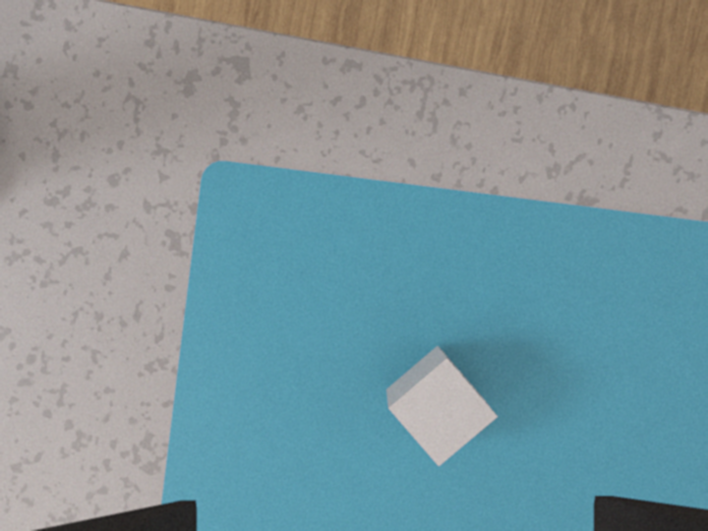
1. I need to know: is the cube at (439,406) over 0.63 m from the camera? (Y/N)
N
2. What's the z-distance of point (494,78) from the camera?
roughly 30.9 cm
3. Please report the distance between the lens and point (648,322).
roughly 30.9 cm
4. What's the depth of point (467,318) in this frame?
roughly 31.2 cm
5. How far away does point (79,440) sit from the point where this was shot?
roughly 32.1 cm
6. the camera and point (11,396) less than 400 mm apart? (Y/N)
Y
